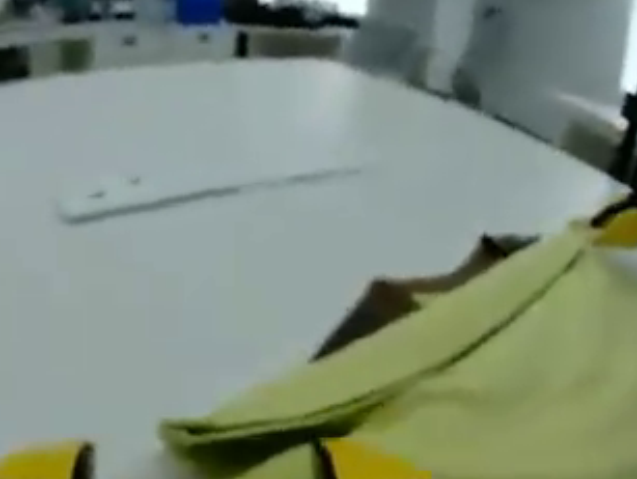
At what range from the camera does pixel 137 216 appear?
0.275 m

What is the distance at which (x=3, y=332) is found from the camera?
0.162 meters

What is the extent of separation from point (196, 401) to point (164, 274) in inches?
3.41

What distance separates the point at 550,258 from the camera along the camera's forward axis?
0.280 metres

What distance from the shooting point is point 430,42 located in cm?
395.0

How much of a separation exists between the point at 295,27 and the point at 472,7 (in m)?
2.576

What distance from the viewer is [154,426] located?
14.3 cm

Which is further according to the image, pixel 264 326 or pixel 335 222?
pixel 335 222

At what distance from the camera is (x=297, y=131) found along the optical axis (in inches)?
19.10

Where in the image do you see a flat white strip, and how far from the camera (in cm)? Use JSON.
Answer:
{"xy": [183, 185], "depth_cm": 32.0}

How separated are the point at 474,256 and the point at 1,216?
32.7cm

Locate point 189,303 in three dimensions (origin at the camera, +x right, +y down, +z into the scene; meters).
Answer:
(-0.062, 0.032, 0.208)

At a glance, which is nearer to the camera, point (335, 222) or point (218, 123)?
point (335, 222)

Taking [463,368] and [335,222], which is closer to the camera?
[463,368]

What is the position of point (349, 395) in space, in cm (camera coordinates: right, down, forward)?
(1.3, 5.6, 15.5)

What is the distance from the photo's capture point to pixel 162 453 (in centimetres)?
13.4

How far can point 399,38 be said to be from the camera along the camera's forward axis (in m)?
2.442

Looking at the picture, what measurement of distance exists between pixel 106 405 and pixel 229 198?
197mm
